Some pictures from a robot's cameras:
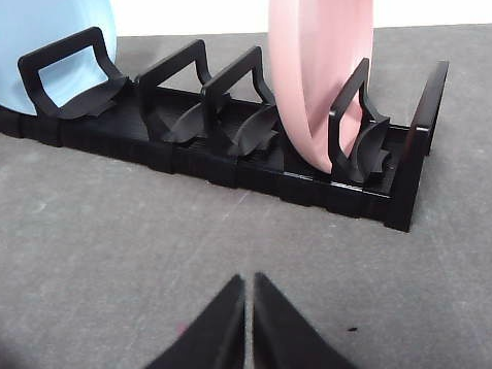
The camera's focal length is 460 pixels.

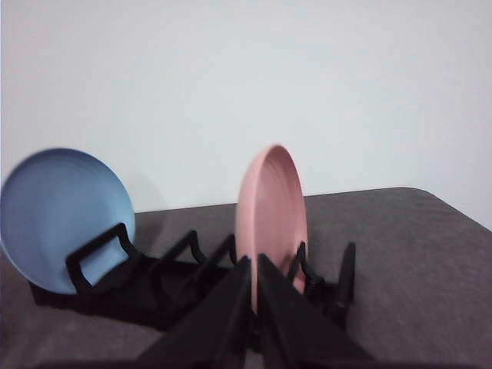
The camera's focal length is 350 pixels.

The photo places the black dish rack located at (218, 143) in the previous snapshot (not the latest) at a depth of 36.0 centimetres.
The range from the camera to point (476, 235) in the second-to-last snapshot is 31.1 centimetres.
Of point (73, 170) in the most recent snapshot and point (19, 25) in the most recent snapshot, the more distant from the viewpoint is point (19, 25) in the most recent snapshot.
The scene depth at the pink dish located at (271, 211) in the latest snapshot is 42.3 centimetres.
